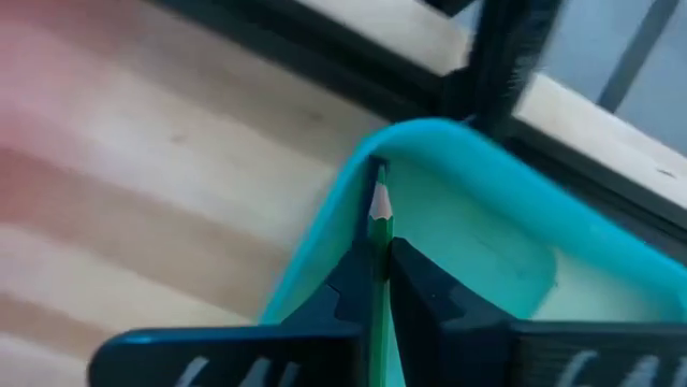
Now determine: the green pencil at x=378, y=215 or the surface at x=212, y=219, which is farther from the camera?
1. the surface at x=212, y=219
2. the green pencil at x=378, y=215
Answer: 1. the surface at x=212, y=219
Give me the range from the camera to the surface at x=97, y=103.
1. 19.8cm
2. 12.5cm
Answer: 2. 12.5cm
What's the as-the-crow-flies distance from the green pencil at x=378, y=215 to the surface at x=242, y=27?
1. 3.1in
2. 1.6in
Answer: 1. 3.1in
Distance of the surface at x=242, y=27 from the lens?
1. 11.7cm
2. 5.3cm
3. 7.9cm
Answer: 1. 11.7cm
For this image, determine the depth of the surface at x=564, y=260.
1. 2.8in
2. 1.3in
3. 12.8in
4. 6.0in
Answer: 4. 6.0in
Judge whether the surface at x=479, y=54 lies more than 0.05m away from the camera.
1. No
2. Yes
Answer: 2. Yes
